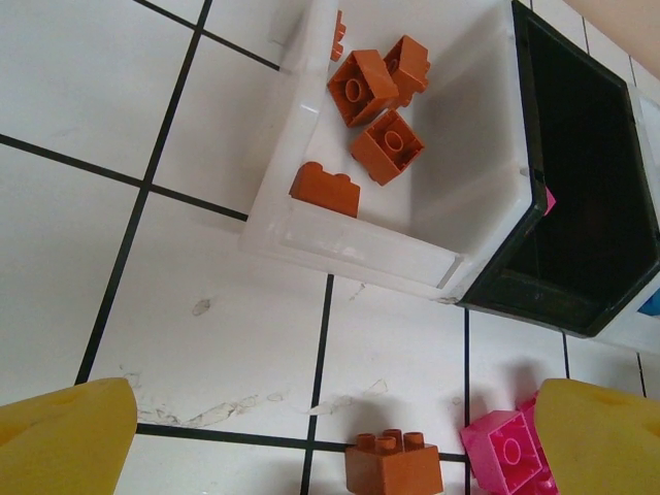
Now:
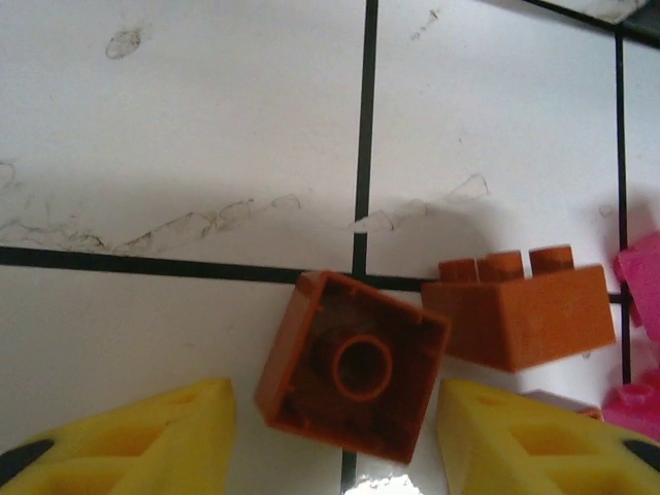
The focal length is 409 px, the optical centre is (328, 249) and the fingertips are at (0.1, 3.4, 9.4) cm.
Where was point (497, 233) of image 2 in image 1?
[391, 415]
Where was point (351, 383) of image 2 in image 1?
out of view
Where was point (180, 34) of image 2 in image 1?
[230, 301]
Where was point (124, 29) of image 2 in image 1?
[202, 299]
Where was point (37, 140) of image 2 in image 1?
[152, 361]
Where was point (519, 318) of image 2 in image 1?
[392, 477]
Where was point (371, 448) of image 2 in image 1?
out of view
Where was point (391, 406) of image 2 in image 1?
out of view
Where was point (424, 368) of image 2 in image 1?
out of view
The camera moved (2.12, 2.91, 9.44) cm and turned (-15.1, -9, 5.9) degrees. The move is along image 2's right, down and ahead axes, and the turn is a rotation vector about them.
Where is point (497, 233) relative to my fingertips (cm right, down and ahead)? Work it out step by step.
Match in image 1: (391, 415)
Lens distortion: small
Corrected for the turn = (391, 415) rotated by (15.1, 9, -5.9) degrees = (464, 293)
Parallax in y = 293 - 233 = 60 px
Pixels from centre = 293 - 249 = 44 px
Depth = (focal length * move down - pixels from centre * move ahead) / parallax = (409 * 2.91 - 44 * 9.44) / 60 = (1190.19 - 415.36) / 60 = 774.83 / 60 = 12.9 cm
Right of the camera = (x - centre x) * depth / focal length = (497 - 328) * 12.9 / 409 = 5.3 cm
Down from the camera = (y - centre y) * depth / focal length = (233 - 249) * 12.9 / 409 = -0.5 cm
Offset = (right, down, depth) - fingertips = (5.3, -0.5, 12.9) - (0.1, 3.4, 9.4) = (5.2, -3.9, 3.5) cm
Between the fingers? no
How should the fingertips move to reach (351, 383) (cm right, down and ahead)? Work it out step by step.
Match in image 1: out of view, so can't triangulate
Estimated depth ~ 8.6 cm
Right of the camera = (x - centre x) * depth / focal length = (351 - 328) * 8.6 / 409 = 0.5 cm
Down from the camera = (y - centre y) * depth / focal length = (383 - 249) * 8.6 / 409 = 2.8 cm
Offset = (right, down, depth) - fingertips = (0.5, 2.8, 8.6) - (0.1, 3.4, 9.4) = (0.4, -0.6, -0.8) cm
Between the fingers? yes
